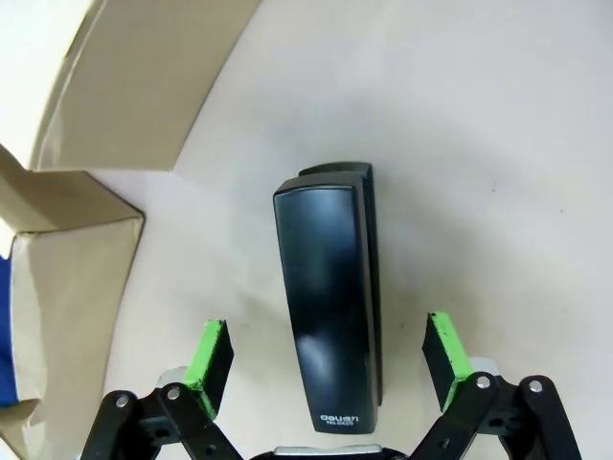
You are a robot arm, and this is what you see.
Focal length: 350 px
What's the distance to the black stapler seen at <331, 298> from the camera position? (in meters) The depth is 0.114m.
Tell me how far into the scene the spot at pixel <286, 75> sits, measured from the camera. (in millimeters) I'd estimate 152mm.
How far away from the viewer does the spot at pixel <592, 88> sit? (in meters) The depth is 0.116m.
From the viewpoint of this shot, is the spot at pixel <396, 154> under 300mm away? yes
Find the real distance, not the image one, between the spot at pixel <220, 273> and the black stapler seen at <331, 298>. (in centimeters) Just about 8.1cm.
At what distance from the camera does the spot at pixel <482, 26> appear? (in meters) Maybe 0.126m.
